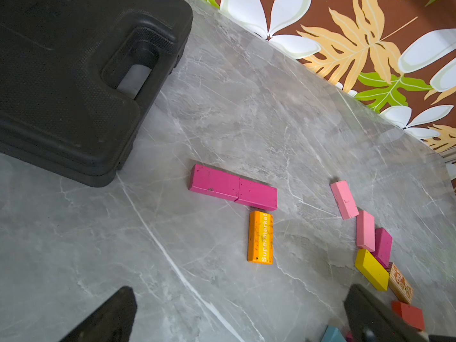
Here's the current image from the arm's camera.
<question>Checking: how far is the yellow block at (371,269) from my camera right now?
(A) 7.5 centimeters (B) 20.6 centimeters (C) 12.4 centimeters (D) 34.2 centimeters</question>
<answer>(D)</answer>
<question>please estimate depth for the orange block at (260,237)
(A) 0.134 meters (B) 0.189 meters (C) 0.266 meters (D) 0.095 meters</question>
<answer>(C)</answer>
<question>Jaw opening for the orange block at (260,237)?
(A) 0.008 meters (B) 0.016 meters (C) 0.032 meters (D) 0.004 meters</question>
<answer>(C)</answer>
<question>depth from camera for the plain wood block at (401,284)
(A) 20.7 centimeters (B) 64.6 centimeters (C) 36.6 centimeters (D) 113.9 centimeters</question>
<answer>(C)</answer>
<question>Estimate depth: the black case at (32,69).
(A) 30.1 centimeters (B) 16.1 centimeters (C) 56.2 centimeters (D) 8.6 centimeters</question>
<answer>(B)</answer>
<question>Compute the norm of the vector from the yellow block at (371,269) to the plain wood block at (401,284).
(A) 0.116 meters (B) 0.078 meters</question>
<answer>(B)</answer>
